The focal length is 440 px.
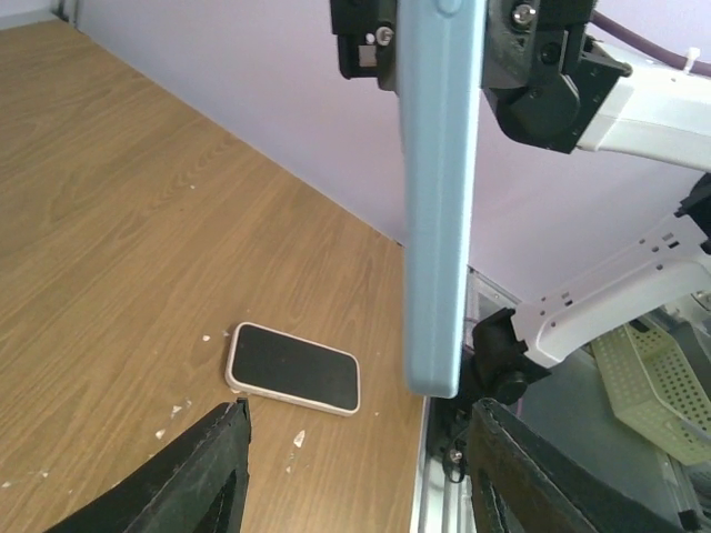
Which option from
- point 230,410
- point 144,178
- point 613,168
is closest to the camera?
point 230,410

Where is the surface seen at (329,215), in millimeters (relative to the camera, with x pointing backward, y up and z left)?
(-691, 87, 39)

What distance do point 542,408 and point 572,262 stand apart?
0.872 feet

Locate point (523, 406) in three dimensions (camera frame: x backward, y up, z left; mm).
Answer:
(-658, -206, -258)

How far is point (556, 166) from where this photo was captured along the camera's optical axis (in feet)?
2.21

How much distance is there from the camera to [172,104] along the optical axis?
0.65 metres

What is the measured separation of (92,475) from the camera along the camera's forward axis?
0.32m

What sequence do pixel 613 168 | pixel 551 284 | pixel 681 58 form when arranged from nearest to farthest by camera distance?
pixel 681 58, pixel 613 168, pixel 551 284

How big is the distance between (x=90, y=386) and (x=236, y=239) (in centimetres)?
24.6

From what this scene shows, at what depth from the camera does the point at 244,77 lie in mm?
685

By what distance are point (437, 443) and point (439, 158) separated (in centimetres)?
50.4

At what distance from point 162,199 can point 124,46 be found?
35.0 cm

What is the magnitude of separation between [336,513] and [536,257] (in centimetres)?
57.1

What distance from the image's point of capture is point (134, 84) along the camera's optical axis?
2.068 ft

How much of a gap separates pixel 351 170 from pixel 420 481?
48.9 cm

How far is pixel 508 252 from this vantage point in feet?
2.59

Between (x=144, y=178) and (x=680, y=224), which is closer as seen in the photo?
(x=680, y=224)

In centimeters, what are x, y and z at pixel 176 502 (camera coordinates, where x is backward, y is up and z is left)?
(-6.2, -3.3, 2.6)

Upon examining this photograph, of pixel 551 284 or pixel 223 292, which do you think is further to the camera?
pixel 551 284

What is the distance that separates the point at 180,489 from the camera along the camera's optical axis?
63 millimetres

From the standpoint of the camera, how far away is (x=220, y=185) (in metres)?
0.60

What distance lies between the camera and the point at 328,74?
65.7 centimetres
